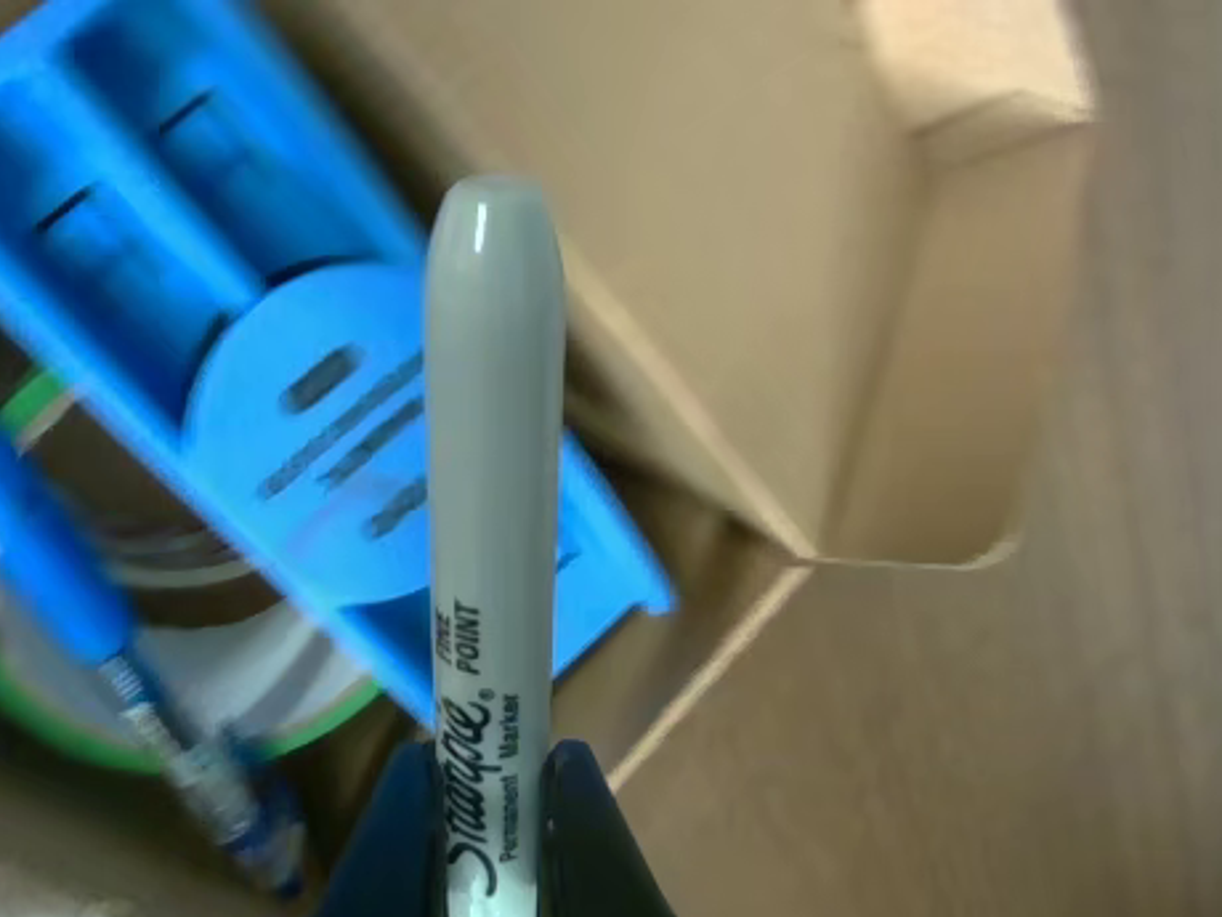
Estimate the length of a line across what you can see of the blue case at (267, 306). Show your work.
Real span ≈ 5.3 cm
Endpoints: (131, 447), (385, 187)
Span in the image = √((385 − 131)² + (447 − 187)²) = 363 px
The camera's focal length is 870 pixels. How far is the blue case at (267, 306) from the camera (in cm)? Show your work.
Distance = focal length × real span ÷ span in the image = 870 × 5.3 ÷ 363 = 12.7 cm
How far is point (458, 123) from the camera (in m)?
0.132
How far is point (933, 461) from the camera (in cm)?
18.9
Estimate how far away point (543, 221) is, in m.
0.067
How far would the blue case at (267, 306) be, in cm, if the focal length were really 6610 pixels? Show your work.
Distance = focal length × real span ÷ span in the image = 6610 × 5.3 ÷ 363 = 96.5 cm
